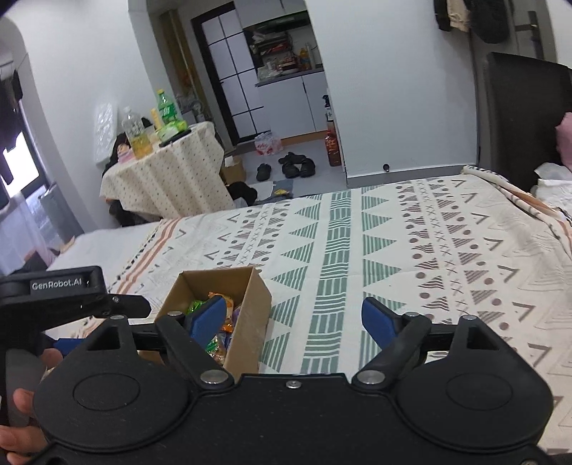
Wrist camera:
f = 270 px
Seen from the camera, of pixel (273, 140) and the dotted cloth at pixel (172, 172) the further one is pixel (273, 140).
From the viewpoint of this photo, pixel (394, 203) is 2.0 feet away.
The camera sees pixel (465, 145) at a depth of 4.4 feet.
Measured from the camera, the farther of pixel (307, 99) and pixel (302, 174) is pixel (307, 99).
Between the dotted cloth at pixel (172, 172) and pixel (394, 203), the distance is 2.6 feet.
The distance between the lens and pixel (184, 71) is 8.8 feet.
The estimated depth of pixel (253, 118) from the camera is 10.2 feet.
